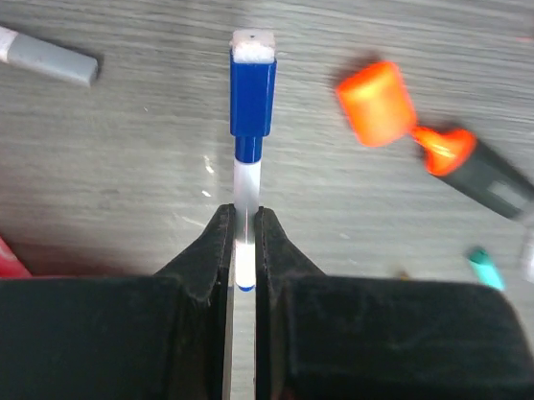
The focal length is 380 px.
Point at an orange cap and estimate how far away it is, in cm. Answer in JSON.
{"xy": [377, 115], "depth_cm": 16.6}
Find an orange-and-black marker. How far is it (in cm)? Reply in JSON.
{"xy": [477, 175], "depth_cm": 19.0}
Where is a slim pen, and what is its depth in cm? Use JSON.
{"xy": [247, 179], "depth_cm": 12.5}
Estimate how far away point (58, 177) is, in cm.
18.0
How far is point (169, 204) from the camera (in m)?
0.196
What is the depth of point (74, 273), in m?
0.213
